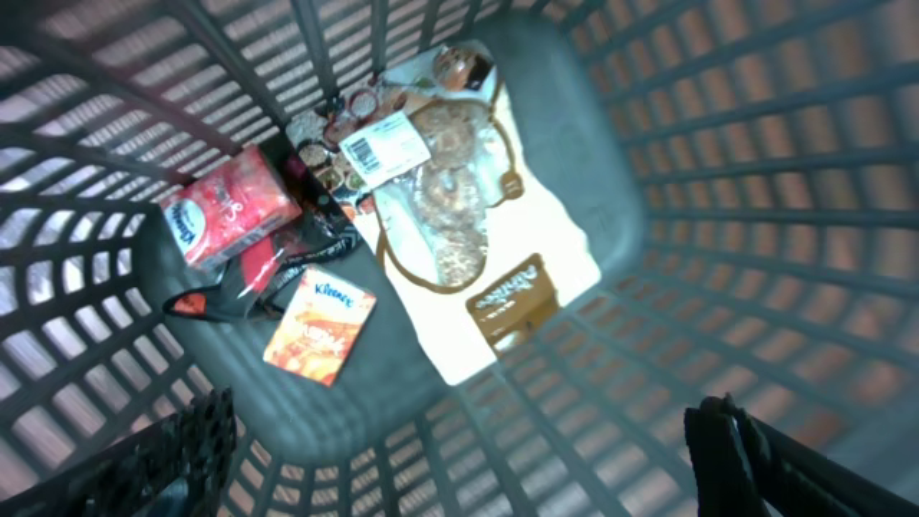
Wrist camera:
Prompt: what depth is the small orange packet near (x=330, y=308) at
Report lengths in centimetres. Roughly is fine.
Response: Somewhere near 32 cm.

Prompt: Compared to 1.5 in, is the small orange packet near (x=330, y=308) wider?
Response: yes

